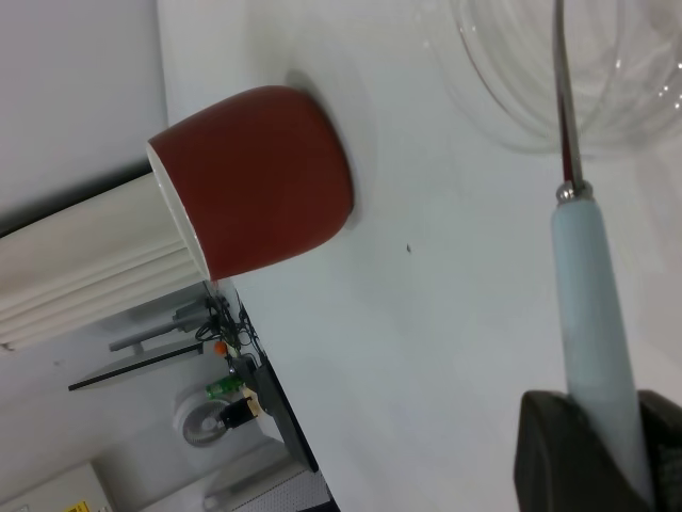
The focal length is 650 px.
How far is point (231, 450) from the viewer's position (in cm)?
317.6

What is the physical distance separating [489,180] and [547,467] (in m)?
0.144

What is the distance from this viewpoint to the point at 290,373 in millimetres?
820

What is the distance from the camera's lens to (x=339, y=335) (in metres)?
0.509

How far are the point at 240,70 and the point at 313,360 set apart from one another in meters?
0.305

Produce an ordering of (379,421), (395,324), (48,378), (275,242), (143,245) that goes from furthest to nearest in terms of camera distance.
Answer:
(48,378) > (143,245) > (379,421) > (395,324) > (275,242)

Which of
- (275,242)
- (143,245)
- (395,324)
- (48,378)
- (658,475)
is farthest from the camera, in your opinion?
(48,378)

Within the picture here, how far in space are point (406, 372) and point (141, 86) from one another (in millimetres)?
534

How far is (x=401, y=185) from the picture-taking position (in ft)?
0.962

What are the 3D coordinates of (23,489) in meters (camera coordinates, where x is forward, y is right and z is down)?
(2.922, -1.393, 1.012)

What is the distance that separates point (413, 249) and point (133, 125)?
644mm

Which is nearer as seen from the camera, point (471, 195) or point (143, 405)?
point (471, 195)

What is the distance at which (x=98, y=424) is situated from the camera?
9.749 feet

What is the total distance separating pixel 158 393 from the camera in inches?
119.12

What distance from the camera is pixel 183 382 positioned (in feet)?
9.998

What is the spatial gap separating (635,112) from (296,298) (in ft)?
1.484

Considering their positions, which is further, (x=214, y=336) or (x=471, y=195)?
(x=214, y=336)

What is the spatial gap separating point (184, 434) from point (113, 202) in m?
2.182

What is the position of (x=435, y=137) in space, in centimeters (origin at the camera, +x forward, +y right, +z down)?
(24.9, 3.8, -4.8)

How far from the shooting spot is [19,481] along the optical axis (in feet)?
9.549

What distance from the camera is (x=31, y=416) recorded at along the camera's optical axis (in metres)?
2.868

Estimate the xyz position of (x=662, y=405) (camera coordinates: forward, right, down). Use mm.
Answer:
(115, 58, 25)
